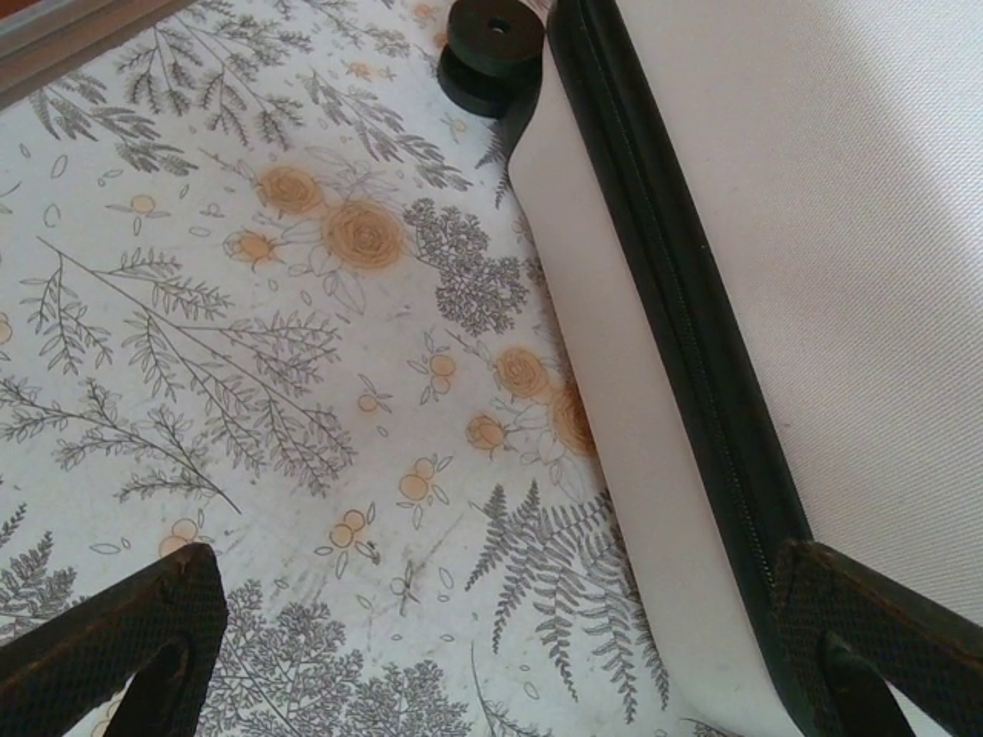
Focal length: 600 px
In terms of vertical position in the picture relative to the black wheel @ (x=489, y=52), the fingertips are further down.
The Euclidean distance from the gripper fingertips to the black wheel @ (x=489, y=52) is 312 millimetres.
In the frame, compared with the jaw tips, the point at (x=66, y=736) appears lower.
